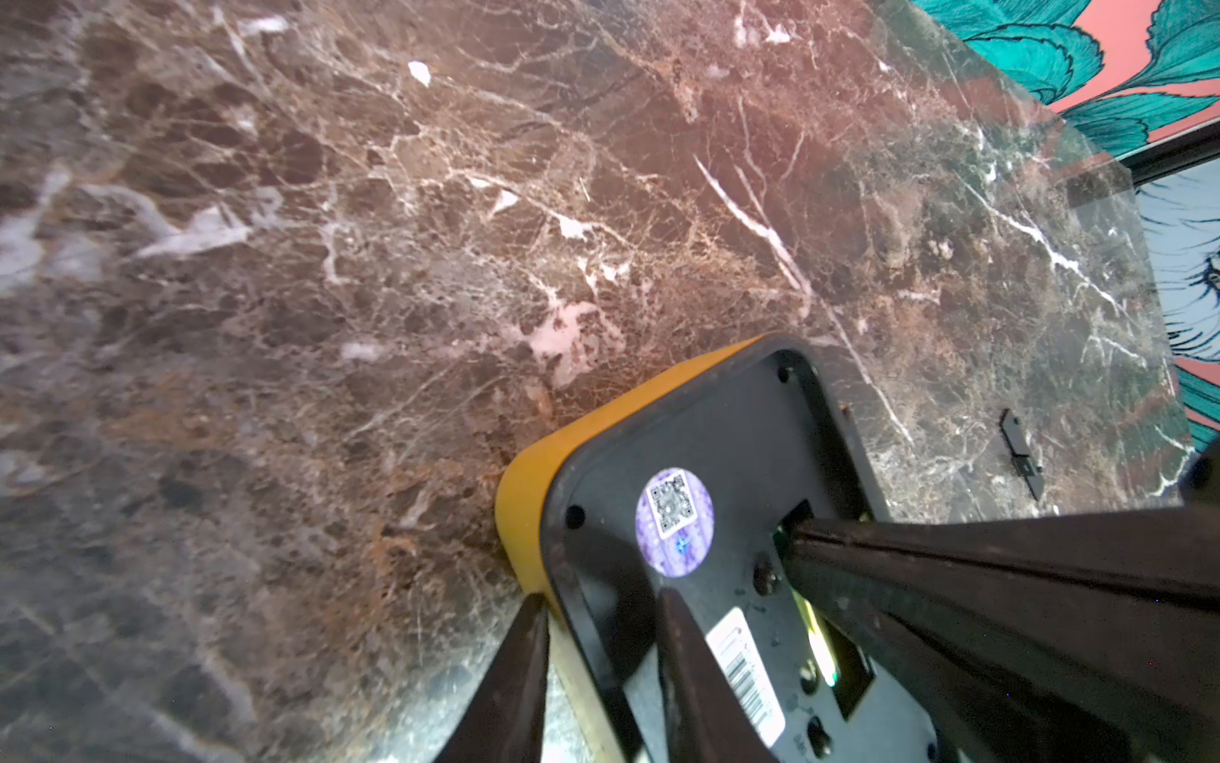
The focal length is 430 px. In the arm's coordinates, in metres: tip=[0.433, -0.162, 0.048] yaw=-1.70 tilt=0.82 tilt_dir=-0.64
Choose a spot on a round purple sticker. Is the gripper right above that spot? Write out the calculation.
Round purple sticker: at (675, 517)
Spot straight below the gripper: (599, 612)
Gap right in the image ≈ 0.018 m
Gap up in the image ≈ 0.018 m
Image right, in the arm's axes = (cos(yaw), sin(yaw)) = (cos(-1.70), sin(-1.70)) = (-0.129, -0.992)
Image up, in the arm's axes = (-sin(yaw), cos(yaw)) = (0.992, -0.129)
Move = gap right · image right + gap up · image up = 0.018 · (-0.129, -0.992) + 0.018 · (0.992, -0.129) = (0.016, -0.020) m
Goal = tip + move = (0.433, -0.162) + (0.016, -0.020) = (0.449, -0.182) m
Length of the move = √(0.016² + (-0.020)²) = 0.026 m
Lined up (within 0.02 m)? 0.026 ≥ 0.02, so no
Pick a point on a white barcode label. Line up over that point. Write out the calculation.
White barcode label: at (731, 642)
Spot straight below the gripper: (599, 612)
Gap right in the image ≈ 0.034 m
Gap up in the image ≈ -0.010 m
Image right, in the arm's axes = (cos(yaw), sin(yaw)) = (cos(-1.70), sin(-1.70)) = (-0.129, -0.992)
Image up, in the arm's axes = (-sin(yaw), cos(yaw)) = (0.992, -0.129)
Move = gap right · image right + gap up · image up = 0.034 · (-0.129, -0.992) + (-0.010) · (0.992, -0.129) = (-0.014, -0.032) m
Goal = tip + move = (0.433, -0.162) + (-0.014, -0.032) = (0.419, -0.194) m
Length of the move = √((-0.014)² + (-0.032)²) = 0.035 m
Lined up already (within 0.02 m)? 0.035 ≥ 0.02, so no
